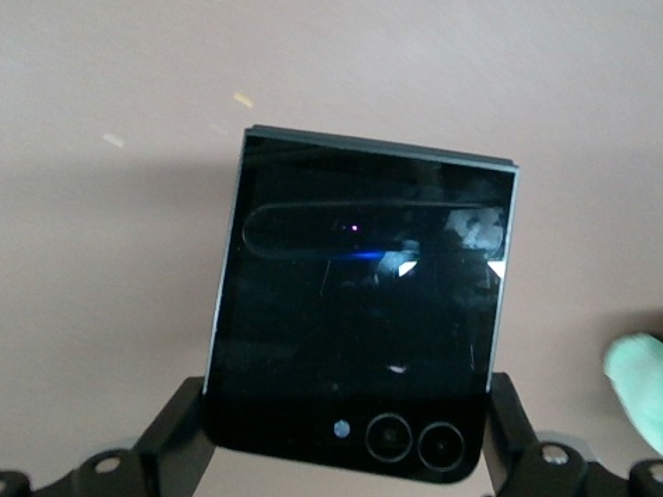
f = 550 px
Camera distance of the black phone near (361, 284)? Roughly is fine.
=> 13 centimetres
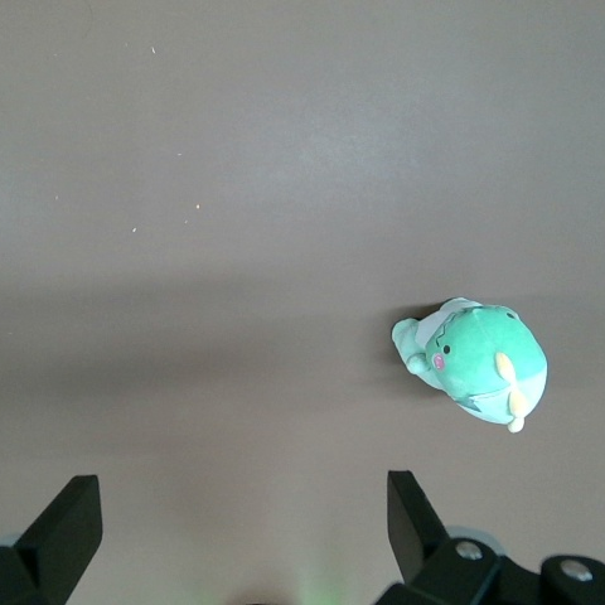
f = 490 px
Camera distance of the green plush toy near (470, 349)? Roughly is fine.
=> 44 centimetres
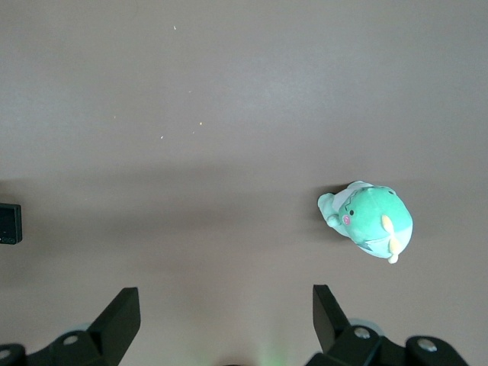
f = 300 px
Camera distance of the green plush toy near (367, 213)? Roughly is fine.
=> 43 centimetres
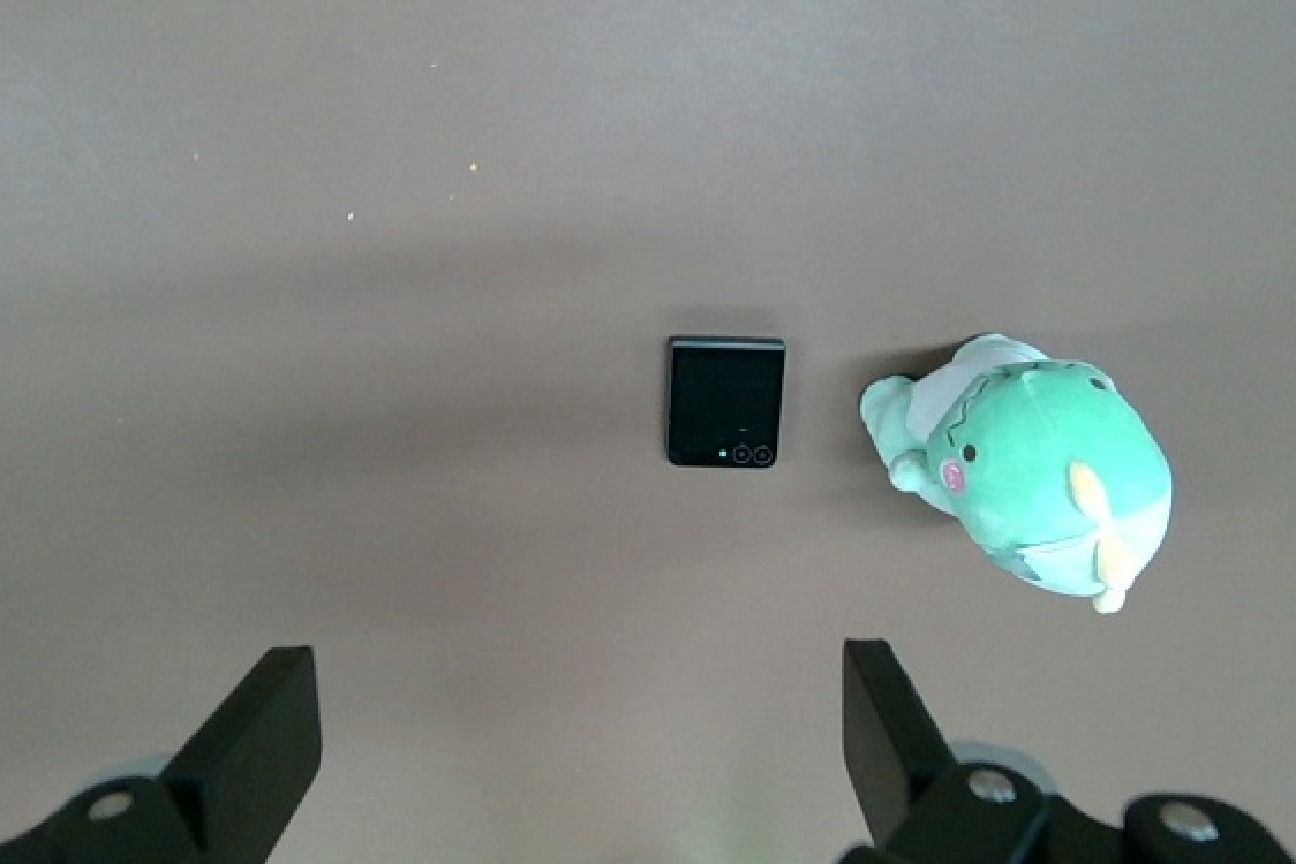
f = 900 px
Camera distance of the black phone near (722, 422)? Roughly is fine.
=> 56 centimetres
